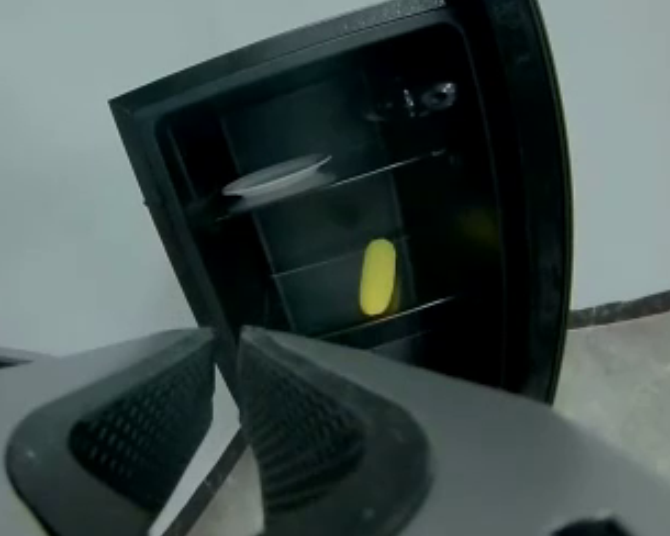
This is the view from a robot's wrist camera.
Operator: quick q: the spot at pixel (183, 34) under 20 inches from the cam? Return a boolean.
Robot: False
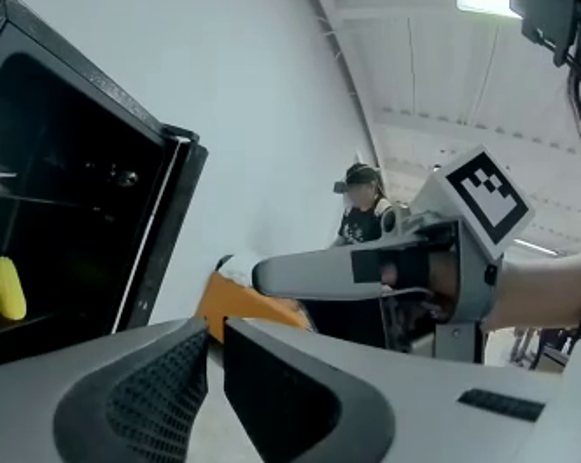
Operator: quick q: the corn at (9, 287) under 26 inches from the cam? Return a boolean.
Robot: True
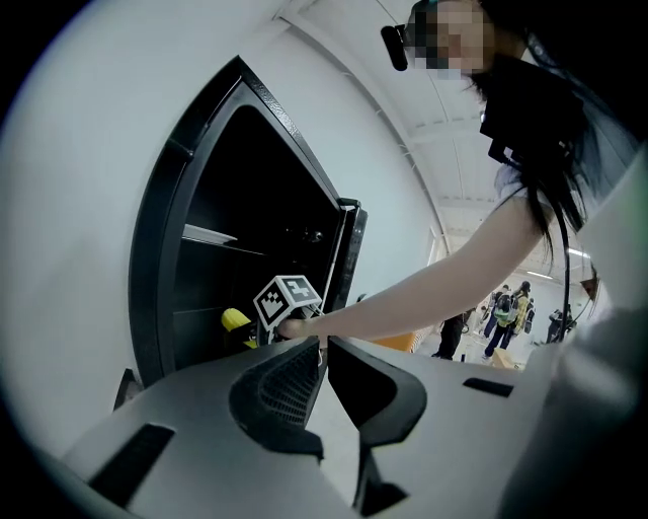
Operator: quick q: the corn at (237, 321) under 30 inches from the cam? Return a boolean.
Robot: True
